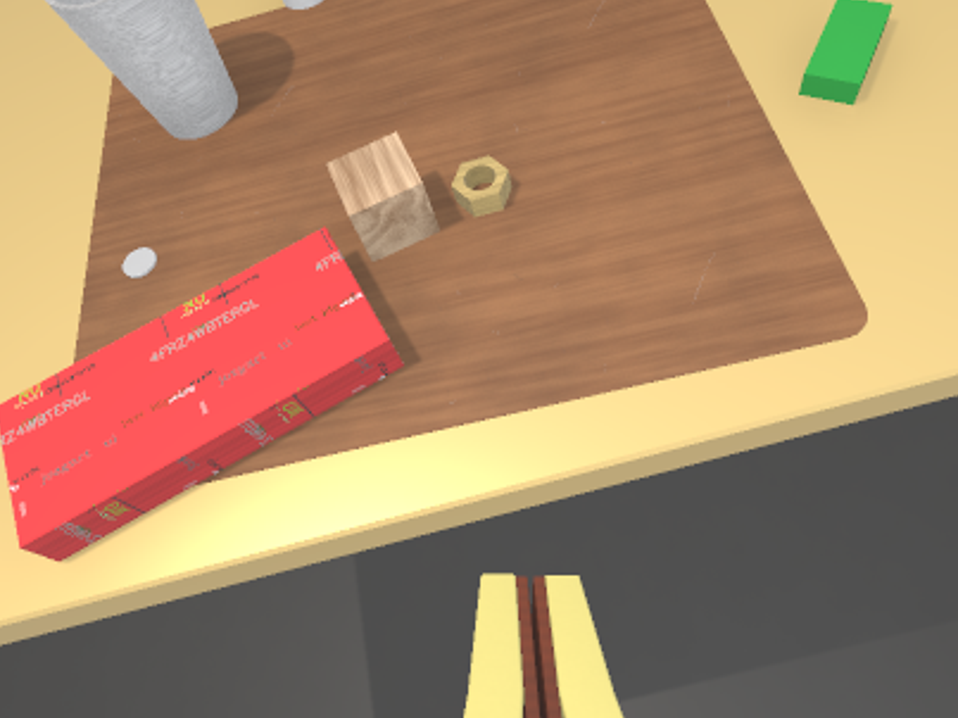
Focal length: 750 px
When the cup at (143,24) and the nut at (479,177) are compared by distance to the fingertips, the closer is the nut.
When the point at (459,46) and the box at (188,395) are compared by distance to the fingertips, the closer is the box at (188,395).
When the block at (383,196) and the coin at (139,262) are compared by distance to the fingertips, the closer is the block.
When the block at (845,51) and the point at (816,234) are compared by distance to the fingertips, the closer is the point at (816,234).
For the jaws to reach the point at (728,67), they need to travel 5.0 inches to the right, 1.7 inches up and 13.0 inches forward.
